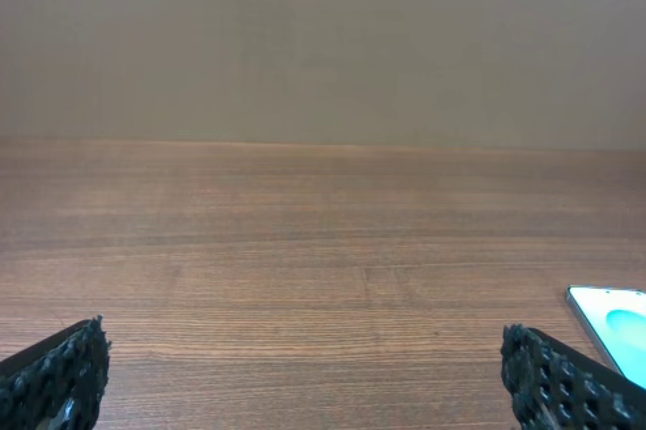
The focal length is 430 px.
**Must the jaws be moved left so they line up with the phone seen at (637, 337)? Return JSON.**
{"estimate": false}

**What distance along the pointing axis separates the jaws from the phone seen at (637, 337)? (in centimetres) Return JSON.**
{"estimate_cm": 17.3}

